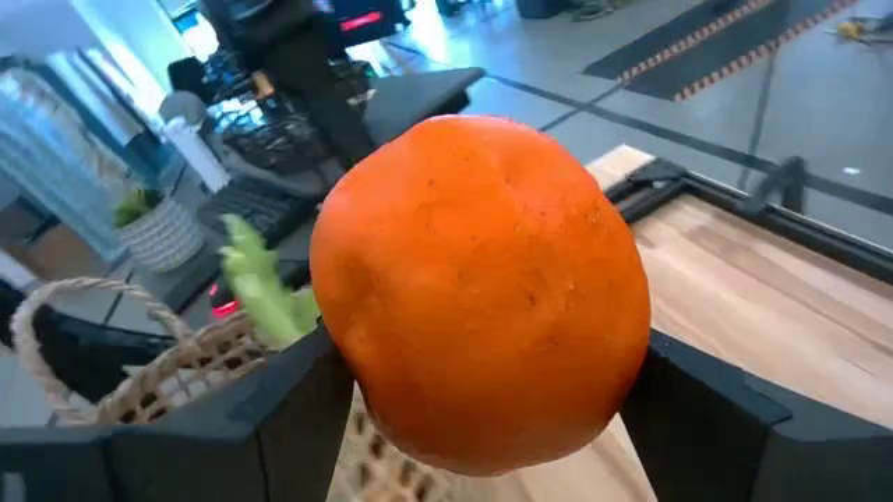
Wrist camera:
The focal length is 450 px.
Query: Imagine wiping the image blank with a sideways stroke beginning at the left border. Does the basket near 218,353 vanish ahead of the centre point?
Result: Yes.
Query: What sign is the plant pot near 162,237's horizontal offset from centre if leftward counts as positive, positive or negative?
Result: Positive.
Query: Suppose a drawer is sized exactly for the plant pot near 162,237. Could the orange near 482,286 go in it?
Result: Yes.
Query: After a horizontal flip of this frame, like a selfie preview, where would the basket near 218,353 appear: left or right?
Result: Right.
